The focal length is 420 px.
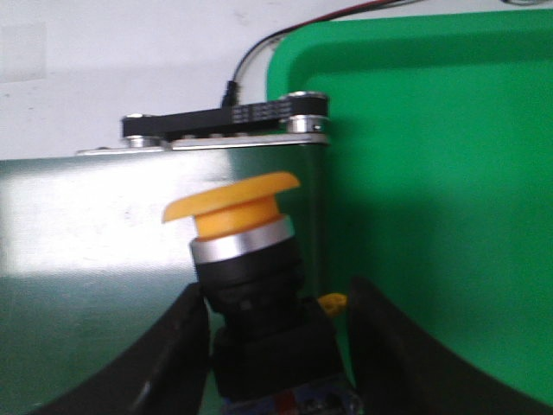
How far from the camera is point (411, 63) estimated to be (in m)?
0.286

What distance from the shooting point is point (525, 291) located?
276mm

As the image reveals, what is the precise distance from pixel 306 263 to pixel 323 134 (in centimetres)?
6.7

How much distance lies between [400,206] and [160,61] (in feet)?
0.624

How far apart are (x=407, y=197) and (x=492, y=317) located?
93 millimetres

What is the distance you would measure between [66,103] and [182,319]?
24.7cm

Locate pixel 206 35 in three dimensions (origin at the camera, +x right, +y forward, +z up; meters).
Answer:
(-0.046, 0.296, 0.113)

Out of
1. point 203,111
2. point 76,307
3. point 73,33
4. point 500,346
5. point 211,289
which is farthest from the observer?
point 73,33

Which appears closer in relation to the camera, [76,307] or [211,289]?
[211,289]

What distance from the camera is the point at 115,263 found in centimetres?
21.4

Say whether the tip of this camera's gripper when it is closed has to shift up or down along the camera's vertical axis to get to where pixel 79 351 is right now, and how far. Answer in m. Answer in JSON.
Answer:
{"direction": "down", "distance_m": 0.043}

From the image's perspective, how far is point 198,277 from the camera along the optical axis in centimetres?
11.3

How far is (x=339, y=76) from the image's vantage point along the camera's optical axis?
290 millimetres

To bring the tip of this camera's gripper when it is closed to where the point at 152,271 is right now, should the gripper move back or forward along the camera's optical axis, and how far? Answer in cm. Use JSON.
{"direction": "forward", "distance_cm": 9.7}

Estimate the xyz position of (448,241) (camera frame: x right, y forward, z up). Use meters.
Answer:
(0.115, 0.280, -0.029)

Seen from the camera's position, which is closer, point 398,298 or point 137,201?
point 137,201

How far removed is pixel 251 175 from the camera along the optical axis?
8.58 inches

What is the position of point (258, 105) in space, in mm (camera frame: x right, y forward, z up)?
(-8, 228, 49)

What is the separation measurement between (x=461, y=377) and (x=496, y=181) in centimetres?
24.7

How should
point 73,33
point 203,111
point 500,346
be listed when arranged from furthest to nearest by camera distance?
point 73,33
point 500,346
point 203,111

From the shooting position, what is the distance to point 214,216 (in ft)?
0.358

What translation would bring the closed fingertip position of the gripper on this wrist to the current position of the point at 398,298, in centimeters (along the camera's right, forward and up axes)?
(7.8, 16.0, -3.3)

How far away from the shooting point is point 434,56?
281 millimetres

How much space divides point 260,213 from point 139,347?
44 millimetres

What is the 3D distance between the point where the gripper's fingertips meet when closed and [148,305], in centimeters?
11.8

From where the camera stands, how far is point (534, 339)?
272mm
